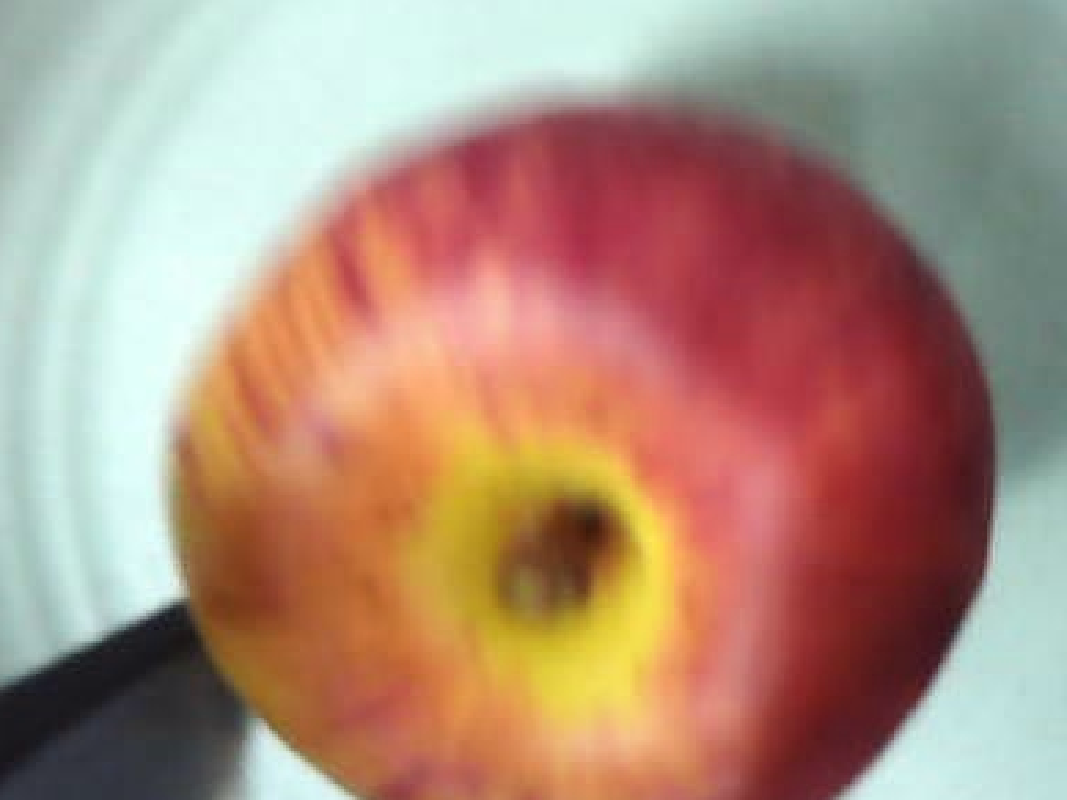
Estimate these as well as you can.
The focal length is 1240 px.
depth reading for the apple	9.2 centimeters.
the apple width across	6.1 centimeters.
